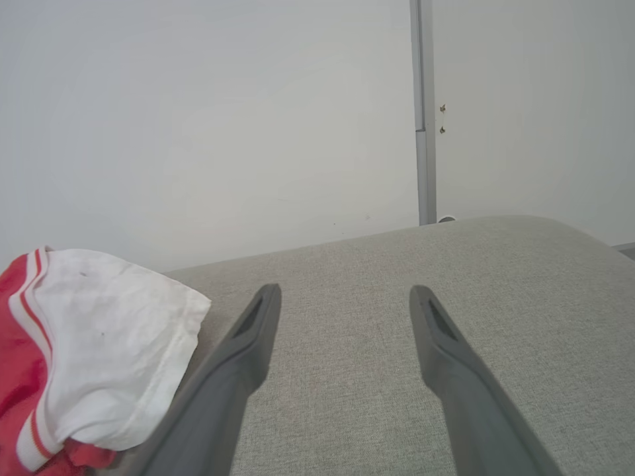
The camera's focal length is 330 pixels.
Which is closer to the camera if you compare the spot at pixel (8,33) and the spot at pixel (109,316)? The spot at pixel (109,316), by the look of it.
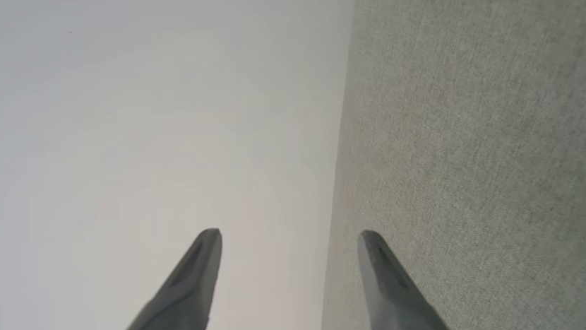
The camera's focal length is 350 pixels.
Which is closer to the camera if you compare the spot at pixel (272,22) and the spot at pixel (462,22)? The spot at pixel (462,22), by the look of it.
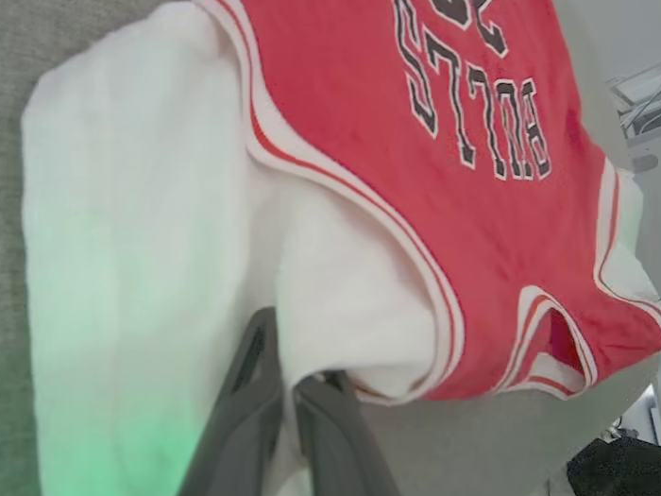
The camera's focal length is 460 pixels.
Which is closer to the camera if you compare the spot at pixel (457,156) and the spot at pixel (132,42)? The spot at pixel (132,42), by the look of it.
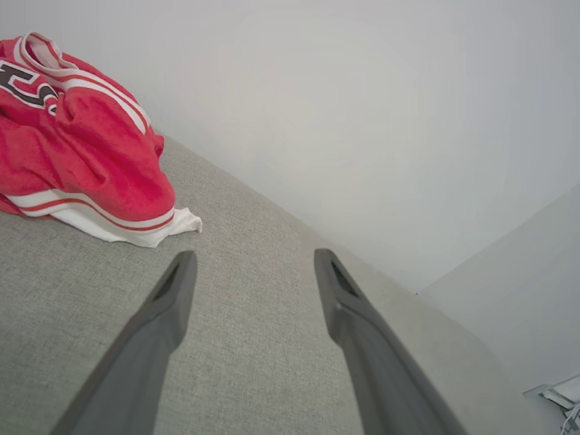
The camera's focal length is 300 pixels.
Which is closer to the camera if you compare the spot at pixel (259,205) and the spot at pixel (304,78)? The spot at pixel (259,205), by the look of it.
